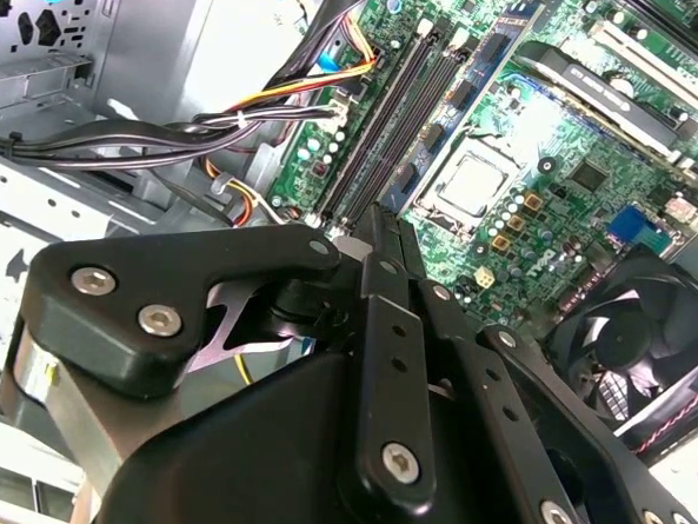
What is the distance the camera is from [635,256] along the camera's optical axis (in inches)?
11.01

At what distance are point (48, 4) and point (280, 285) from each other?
0.255m

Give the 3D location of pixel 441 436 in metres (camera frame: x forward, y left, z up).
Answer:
(0.082, -0.017, -0.031)

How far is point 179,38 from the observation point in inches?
12.15

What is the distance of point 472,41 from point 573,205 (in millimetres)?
134

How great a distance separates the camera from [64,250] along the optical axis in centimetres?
7.5

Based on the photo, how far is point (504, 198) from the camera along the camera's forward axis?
327 mm

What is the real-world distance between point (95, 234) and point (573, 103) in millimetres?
232

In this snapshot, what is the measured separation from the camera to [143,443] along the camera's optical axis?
0.063 metres

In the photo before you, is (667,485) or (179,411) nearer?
(179,411)

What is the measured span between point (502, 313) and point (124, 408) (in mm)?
347

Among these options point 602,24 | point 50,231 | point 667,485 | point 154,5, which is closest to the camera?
point 50,231

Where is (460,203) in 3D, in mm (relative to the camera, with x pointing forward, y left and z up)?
(327, -79, 41)

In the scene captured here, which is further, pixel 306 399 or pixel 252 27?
pixel 252 27

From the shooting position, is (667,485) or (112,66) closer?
(667,485)

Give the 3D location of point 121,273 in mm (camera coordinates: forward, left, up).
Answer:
(77, 37, -2)

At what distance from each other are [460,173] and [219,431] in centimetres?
28.3

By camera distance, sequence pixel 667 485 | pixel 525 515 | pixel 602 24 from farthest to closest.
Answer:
pixel 602 24 → pixel 667 485 → pixel 525 515

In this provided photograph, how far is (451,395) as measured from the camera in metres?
0.093

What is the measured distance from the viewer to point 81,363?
6.9cm

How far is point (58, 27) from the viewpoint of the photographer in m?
0.272

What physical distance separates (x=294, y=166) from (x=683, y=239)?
10.30 inches

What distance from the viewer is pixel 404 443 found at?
66 millimetres
